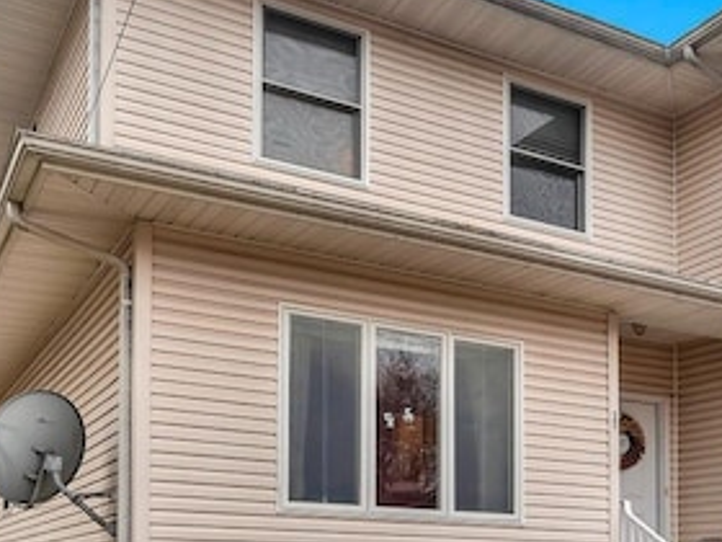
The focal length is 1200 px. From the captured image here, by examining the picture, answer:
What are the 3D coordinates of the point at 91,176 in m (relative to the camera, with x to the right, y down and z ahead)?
(-1.57, -0.55, 7.33)

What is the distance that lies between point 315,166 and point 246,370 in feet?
6.68

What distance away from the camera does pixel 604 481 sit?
32.0 ft

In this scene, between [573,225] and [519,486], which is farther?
[573,225]

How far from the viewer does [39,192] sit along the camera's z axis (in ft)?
25.0

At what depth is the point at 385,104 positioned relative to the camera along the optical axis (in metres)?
10.0

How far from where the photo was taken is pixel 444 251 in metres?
8.59

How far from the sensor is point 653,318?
404 inches

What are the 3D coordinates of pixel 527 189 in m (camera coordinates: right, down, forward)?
(1.51, -0.74, 10.77)

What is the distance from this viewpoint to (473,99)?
10.5 metres

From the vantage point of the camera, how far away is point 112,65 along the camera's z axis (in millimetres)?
8881

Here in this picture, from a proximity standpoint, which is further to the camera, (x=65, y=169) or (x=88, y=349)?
(x=88, y=349)

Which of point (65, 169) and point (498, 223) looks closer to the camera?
point (65, 169)

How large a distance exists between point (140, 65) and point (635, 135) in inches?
199

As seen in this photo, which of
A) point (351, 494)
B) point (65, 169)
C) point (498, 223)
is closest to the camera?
point (65, 169)

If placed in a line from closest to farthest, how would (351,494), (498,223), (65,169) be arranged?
(65,169) < (351,494) < (498,223)

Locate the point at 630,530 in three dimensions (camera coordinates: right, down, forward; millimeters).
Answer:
(2311, 2229, 10099)

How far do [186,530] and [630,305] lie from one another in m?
4.10

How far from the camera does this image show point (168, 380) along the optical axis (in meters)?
8.02

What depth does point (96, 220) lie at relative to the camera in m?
8.12

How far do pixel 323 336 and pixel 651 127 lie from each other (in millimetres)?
4839

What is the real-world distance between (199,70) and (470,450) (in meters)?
3.52

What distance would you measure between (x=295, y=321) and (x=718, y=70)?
5100mm
